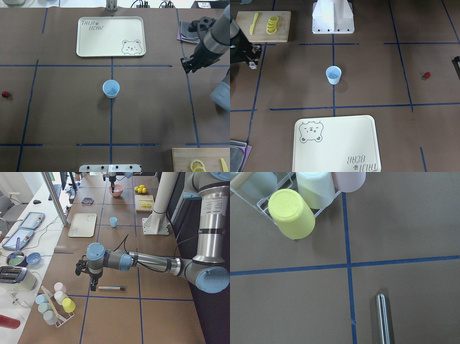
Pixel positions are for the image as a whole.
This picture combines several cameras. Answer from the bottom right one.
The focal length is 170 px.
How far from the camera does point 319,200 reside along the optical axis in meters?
0.321

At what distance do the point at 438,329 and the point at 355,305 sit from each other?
0.659 feet

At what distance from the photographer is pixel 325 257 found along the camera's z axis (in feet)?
1.352

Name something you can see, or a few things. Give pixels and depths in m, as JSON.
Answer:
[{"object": "metal muddler", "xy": [382, 319], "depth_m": 0.377}]

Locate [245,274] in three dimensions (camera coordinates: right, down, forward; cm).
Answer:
(-24.8, 3.9, 41.4)

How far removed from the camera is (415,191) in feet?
1.390

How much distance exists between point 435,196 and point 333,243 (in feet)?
0.926

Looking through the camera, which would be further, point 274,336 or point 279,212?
point 274,336

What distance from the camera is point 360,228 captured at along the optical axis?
41.7 centimetres

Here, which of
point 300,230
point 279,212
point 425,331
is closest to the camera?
point 279,212

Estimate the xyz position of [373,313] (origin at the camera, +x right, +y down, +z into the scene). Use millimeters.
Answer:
(66, 128, 395)

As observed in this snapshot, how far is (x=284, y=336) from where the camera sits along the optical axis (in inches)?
15.54

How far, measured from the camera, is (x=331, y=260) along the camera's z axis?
41.1 centimetres

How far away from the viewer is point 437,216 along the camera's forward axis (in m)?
0.415

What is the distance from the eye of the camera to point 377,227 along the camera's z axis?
1.367 ft

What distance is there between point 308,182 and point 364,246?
7.74 inches

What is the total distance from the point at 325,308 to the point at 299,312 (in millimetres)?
62

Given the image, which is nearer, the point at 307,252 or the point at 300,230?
the point at 300,230
